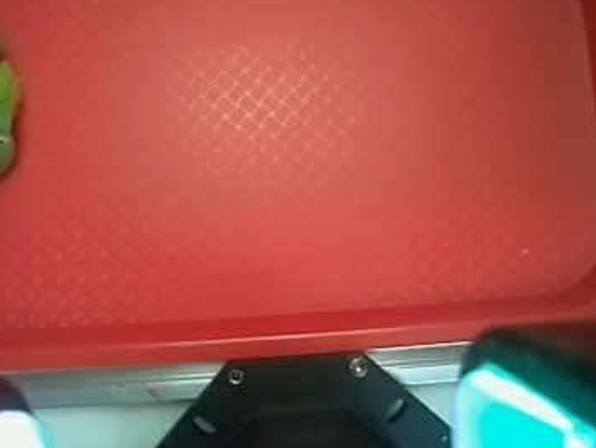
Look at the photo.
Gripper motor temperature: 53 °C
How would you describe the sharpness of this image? Somewhat soft and grainy.
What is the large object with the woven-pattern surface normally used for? It is normally used for holding or carrying items.
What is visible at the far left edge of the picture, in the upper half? It is a partly visible bright green object that is cut off by the edge of the frame.
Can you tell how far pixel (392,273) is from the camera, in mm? 287 mm
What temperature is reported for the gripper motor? The reported gripper motor temperature is 53 °C.
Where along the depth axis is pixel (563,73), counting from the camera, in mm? 301 mm
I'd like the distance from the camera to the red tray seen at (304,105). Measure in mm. 288 mm
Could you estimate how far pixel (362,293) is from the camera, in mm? 285 mm
